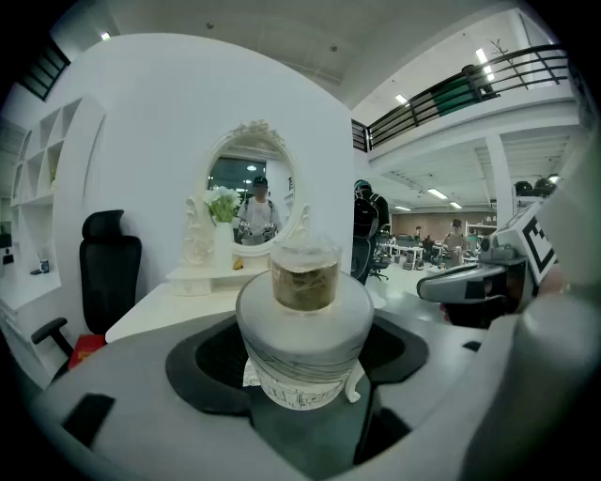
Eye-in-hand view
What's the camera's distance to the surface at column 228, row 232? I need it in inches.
21.8 inches
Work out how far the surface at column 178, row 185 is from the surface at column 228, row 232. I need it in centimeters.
35.7 centimeters
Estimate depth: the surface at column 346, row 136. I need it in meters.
0.882 meters
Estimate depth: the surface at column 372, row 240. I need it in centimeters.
140.6 centimeters
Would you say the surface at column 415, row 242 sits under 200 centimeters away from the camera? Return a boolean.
false
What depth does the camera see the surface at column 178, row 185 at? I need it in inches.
20.5 inches
